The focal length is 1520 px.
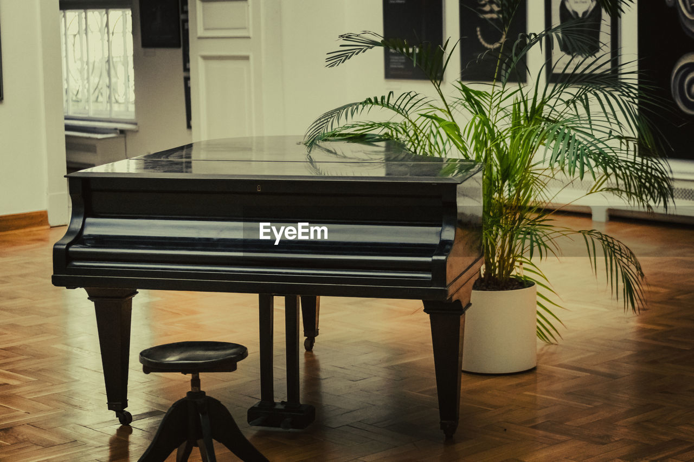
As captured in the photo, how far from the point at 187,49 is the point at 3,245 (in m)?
5.06

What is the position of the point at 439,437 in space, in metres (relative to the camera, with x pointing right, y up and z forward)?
(0.31, -0.68, 5.04)

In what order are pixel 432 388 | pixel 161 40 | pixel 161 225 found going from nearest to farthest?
pixel 161 225 → pixel 432 388 → pixel 161 40

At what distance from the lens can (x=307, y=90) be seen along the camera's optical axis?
1314cm

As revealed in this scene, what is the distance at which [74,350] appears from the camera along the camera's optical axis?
22.3 feet

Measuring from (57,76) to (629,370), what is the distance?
23.7ft

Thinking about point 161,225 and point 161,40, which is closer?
point 161,225

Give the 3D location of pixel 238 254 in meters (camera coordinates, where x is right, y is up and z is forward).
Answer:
(-0.33, -0.07, 4.59)

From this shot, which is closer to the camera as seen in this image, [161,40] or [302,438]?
[302,438]

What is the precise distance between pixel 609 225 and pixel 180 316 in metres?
4.74

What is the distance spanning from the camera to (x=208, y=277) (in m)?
4.61

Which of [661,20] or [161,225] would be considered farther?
[661,20]

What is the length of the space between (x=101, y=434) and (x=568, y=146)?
1.90 m

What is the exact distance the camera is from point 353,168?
16.1ft

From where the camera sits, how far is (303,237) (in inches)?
180

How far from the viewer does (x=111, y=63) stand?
17.2 m

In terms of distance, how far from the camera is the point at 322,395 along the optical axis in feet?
18.9

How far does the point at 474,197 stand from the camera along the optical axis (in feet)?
16.0

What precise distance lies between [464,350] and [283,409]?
1136mm

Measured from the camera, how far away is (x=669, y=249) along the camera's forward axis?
993 cm

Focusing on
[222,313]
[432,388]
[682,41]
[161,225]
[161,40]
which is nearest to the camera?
[161,225]

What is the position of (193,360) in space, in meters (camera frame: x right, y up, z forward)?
(-0.42, -0.35, 4.13)

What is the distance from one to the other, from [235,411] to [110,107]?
1232cm
